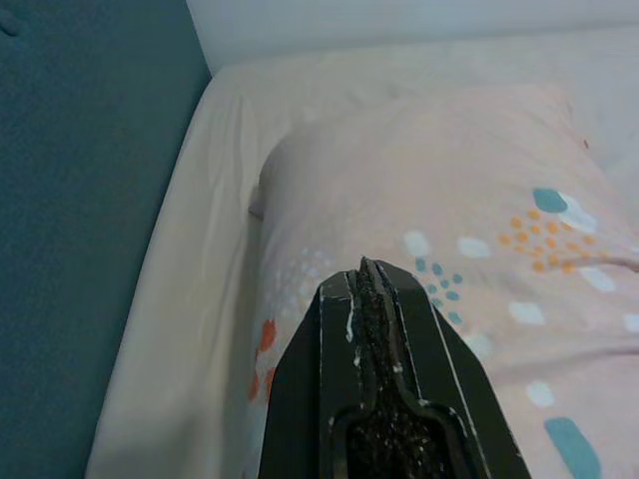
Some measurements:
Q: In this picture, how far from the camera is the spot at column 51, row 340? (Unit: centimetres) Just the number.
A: 35.7
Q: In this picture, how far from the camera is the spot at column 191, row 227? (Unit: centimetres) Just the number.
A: 55.1
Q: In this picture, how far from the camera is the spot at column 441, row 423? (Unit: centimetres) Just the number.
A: 5.8
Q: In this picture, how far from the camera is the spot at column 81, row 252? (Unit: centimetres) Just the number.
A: 40.4
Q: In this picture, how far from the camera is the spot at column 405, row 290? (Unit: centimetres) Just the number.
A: 8.0
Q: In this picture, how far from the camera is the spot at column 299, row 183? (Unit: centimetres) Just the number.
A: 36.7
